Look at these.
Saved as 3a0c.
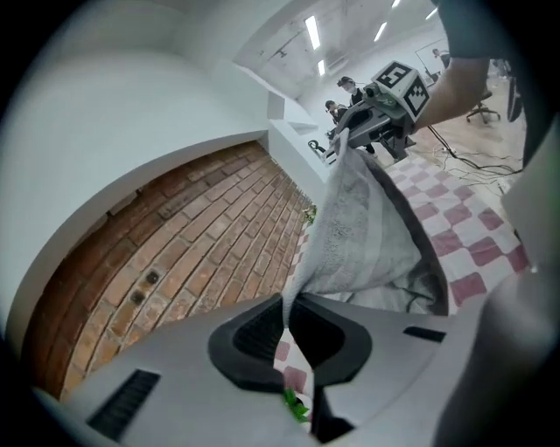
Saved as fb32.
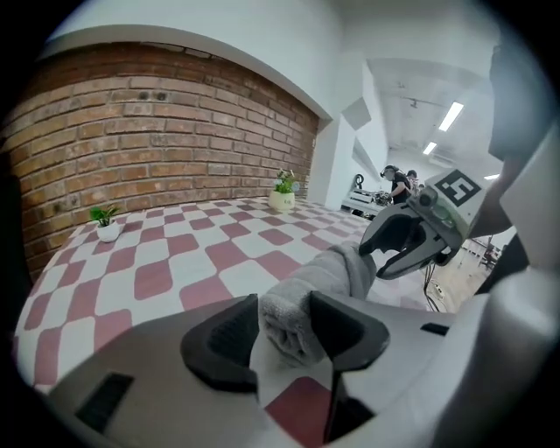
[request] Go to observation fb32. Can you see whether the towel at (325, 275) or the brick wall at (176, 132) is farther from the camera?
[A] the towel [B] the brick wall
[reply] B
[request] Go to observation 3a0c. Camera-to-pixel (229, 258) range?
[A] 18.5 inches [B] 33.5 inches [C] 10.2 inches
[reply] A
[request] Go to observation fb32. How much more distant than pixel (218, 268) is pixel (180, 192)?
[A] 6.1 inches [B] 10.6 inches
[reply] B
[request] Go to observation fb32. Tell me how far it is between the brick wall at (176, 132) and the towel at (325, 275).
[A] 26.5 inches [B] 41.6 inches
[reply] A
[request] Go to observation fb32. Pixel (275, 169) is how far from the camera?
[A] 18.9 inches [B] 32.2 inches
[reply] B
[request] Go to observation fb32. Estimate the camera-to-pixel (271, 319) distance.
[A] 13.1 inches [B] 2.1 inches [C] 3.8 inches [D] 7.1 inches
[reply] C
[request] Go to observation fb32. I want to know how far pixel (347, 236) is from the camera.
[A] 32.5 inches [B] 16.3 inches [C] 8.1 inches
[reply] B
